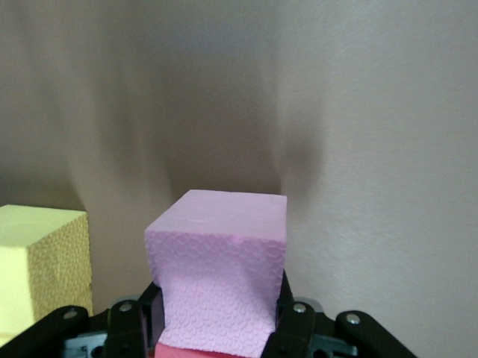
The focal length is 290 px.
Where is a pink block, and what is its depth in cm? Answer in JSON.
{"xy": [216, 246], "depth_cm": 11.7}
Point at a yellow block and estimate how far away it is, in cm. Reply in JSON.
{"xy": [45, 268], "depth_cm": 17.5}
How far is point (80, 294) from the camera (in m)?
0.21
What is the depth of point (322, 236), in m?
0.19
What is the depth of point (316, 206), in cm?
18.6
